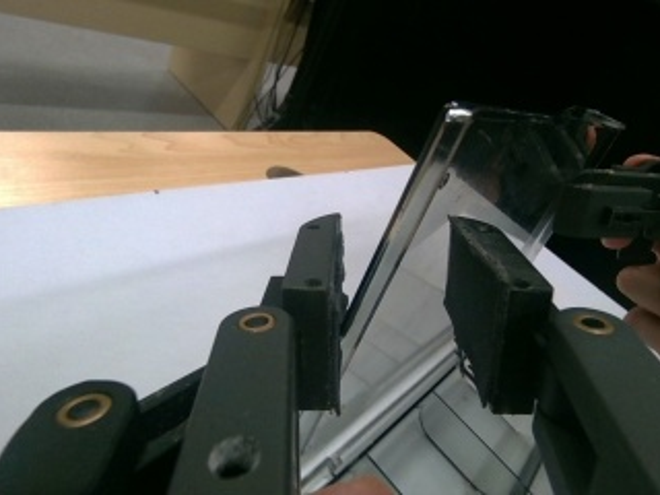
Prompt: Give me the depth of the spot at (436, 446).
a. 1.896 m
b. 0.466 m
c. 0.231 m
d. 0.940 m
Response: c.

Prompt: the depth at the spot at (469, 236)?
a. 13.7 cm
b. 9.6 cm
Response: b.

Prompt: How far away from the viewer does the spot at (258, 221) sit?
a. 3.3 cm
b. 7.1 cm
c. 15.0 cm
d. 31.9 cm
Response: d.

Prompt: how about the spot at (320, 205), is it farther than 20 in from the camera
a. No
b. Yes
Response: a.

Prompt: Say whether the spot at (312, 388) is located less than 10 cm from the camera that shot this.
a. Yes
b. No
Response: a.

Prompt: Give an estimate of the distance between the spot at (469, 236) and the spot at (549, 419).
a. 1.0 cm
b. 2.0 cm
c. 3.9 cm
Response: c.

